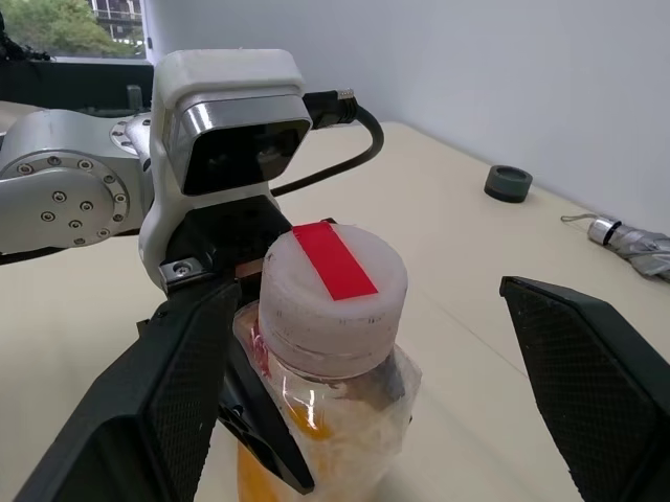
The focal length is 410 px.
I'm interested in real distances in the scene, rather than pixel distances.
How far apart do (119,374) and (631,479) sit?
0.08 m

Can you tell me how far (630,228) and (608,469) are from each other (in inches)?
22.23

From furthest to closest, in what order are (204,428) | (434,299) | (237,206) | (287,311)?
(434,299), (237,206), (287,311), (204,428)

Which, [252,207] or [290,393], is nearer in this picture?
[290,393]

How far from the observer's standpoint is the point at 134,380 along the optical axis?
6.2 cm

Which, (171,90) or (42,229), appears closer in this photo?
(171,90)

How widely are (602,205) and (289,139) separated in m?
0.63

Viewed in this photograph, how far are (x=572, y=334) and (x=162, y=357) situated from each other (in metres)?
0.07

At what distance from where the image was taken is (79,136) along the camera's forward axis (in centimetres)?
20.1

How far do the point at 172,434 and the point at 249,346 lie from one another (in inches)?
2.24

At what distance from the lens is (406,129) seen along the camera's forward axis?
2.897 feet

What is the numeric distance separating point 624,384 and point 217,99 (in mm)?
121

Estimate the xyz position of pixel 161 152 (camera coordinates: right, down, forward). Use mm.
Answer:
(-60, -37, 147)

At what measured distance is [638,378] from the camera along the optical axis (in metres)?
0.06

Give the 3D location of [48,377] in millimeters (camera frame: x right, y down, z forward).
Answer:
(-194, 85, 283)

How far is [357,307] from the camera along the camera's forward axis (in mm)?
105

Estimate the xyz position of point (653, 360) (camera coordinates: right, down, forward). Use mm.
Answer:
(51, 17, 64)

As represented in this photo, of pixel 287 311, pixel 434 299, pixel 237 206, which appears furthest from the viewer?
pixel 434 299

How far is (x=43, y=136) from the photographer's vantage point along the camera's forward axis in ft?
0.64

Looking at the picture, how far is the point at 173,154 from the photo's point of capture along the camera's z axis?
5.48 inches

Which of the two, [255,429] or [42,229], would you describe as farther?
[42,229]

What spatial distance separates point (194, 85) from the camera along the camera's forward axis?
0.12 m

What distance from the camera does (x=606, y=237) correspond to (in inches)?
20.81
